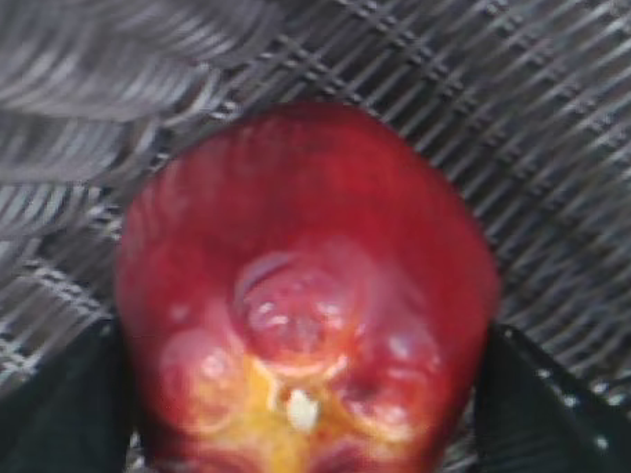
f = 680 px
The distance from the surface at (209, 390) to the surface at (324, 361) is 1.7 cm.
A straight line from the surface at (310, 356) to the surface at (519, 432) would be 3.1 cm long.
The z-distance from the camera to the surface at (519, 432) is 9.8 cm.
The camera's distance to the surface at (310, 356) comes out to 9.4 cm.
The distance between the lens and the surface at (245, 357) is 9.6 cm.
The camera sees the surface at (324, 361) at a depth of 9.5 cm.
